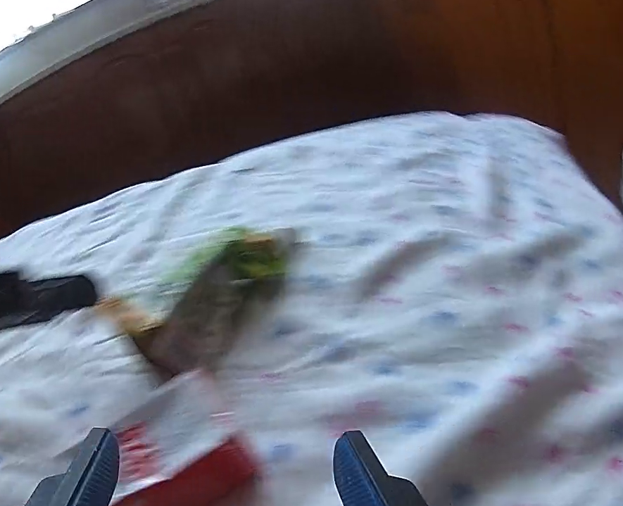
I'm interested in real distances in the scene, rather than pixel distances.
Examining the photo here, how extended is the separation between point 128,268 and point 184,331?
0.504ft

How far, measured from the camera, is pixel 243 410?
0.19 meters

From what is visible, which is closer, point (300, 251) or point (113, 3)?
point (300, 251)

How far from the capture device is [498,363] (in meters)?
0.18

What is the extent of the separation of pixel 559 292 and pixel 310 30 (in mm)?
1518

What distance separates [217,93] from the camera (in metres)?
1.50

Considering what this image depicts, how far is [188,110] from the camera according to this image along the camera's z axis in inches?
58.76

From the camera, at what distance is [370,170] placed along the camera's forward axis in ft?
1.23

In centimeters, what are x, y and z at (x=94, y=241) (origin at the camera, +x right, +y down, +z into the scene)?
(-23.6, -1.9, 43.6)

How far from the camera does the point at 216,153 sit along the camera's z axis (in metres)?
1.59

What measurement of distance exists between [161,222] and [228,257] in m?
0.18

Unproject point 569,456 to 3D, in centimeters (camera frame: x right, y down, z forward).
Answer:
(10.5, 7.1, 13.3)

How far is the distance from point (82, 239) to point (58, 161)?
1.23 meters

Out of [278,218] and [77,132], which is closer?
[278,218]

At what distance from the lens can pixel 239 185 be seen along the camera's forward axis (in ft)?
1.40

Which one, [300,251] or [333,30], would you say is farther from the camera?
[333,30]

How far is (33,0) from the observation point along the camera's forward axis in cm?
161.2

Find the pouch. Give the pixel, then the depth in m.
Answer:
(215, 297), 0.249 m
